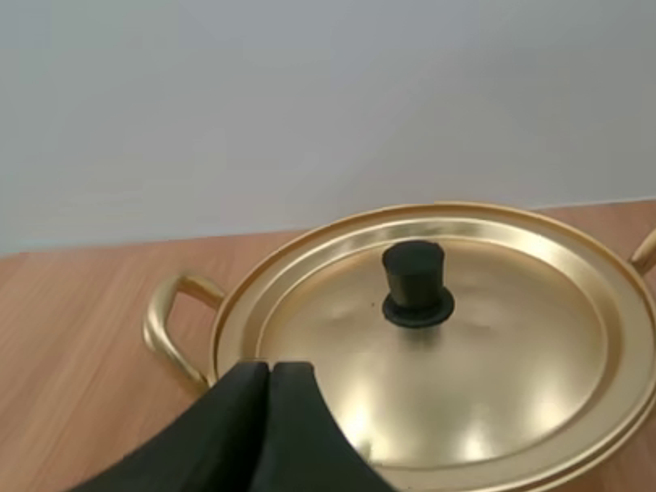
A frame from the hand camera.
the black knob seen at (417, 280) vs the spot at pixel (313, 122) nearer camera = black knob seen at (417, 280)
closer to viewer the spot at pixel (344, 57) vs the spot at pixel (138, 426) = spot at pixel (138, 426)
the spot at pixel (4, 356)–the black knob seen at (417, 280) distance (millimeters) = 287
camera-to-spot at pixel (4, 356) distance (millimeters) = 386
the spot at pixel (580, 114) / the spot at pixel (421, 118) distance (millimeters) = 100
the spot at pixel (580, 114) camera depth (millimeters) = 392
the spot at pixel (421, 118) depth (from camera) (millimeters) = 401
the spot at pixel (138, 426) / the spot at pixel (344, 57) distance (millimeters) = 238
